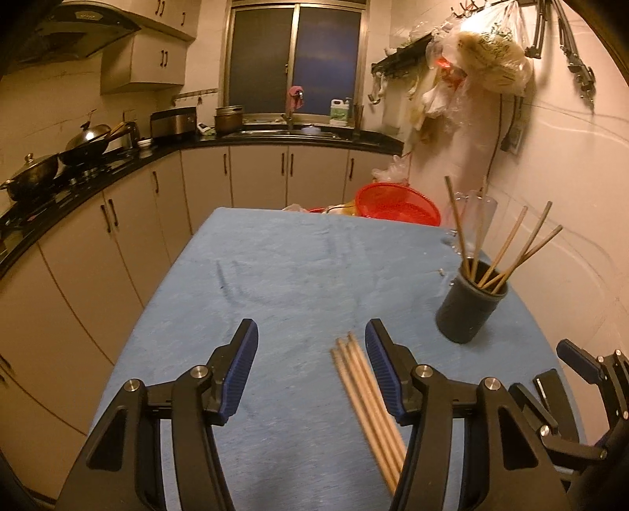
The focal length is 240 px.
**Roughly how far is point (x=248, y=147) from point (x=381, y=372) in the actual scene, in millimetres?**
Best guess: 1485 mm.

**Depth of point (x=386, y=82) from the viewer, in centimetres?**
Somewhere near 137.2 cm.

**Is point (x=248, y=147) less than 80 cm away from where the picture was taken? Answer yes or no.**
no

